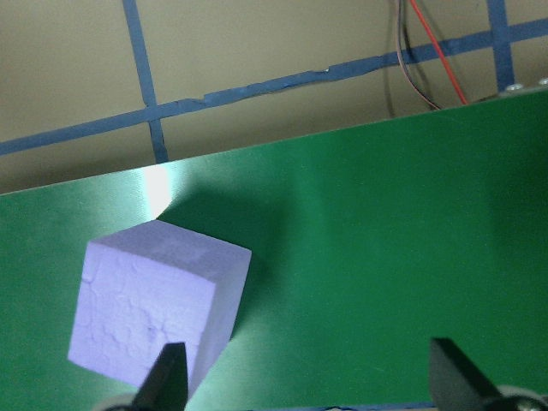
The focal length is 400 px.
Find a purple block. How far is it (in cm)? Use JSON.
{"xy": [153, 313], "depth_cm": 17.8}
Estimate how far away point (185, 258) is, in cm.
18.7
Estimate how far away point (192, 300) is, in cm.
17.4
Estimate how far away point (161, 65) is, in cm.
28.4
